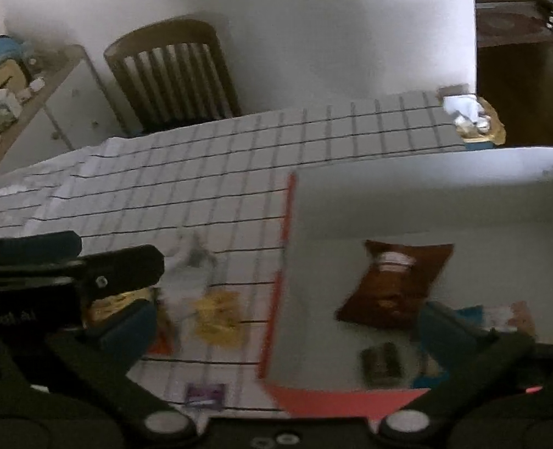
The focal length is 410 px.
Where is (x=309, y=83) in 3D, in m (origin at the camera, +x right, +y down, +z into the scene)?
(0.107, -0.464, 1.293)

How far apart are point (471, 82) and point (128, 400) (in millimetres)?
1438

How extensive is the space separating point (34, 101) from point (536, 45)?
2.55m

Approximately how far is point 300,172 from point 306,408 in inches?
8.45

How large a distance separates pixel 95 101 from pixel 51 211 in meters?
0.78

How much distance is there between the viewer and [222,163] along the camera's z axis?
59.8cm

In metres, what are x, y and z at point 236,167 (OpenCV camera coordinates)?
(-0.057, -0.082, 0.584)

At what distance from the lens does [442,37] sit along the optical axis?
1.11m

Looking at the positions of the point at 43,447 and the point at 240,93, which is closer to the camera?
the point at 43,447

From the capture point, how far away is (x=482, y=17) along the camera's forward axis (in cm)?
221.2

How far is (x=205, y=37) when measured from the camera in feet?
3.48

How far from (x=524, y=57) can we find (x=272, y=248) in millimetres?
2207

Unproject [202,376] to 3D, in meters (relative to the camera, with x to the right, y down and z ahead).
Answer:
(-0.074, 0.152, 0.384)

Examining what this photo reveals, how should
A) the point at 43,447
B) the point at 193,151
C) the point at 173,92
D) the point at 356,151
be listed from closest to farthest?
the point at 43,447
the point at 356,151
the point at 193,151
the point at 173,92

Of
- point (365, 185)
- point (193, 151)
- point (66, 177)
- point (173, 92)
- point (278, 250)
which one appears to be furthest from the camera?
point (173, 92)

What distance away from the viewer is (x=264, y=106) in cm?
137.4

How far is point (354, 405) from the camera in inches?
9.56

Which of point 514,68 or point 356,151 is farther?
point 514,68

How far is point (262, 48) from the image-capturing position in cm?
120.3

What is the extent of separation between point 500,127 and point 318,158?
90.2 centimetres

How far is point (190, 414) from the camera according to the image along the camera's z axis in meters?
0.36

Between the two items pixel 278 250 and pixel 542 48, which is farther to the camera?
pixel 542 48

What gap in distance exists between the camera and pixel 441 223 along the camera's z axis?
0.41 meters
